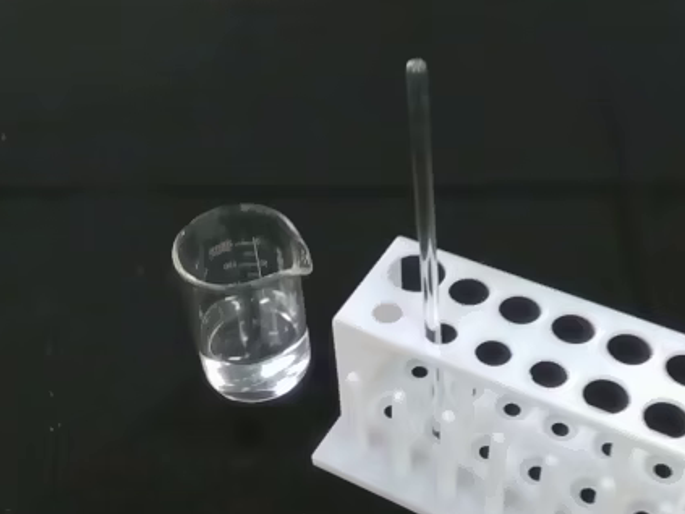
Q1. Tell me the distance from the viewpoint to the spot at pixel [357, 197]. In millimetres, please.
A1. Approx. 709 millimetres

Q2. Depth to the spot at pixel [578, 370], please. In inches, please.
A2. Approx. 18.4 inches

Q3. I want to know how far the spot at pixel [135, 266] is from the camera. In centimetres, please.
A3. Approx. 67.1 centimetres

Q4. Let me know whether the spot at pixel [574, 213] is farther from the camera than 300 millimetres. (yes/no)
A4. Yes

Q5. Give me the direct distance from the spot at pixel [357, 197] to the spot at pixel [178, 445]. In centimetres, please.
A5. Approx. 23.2 centimetres

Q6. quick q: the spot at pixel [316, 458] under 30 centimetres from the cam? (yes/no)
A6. No

